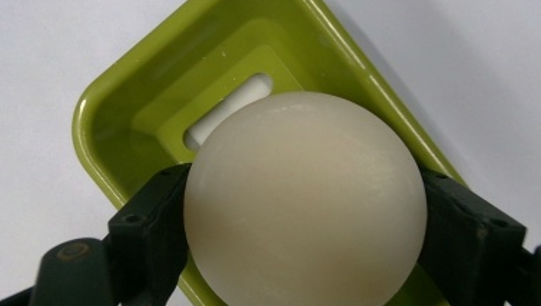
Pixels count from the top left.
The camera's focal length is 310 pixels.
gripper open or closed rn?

closed around an object

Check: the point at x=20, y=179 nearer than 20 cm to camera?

Yes

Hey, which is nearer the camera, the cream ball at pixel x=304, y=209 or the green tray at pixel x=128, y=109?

The cream ball is closer to the camera.

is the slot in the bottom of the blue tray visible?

The tray is green, not blue, and a slot in its bottom is visible.

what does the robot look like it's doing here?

picking or placing a round object

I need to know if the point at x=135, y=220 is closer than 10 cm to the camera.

Yes

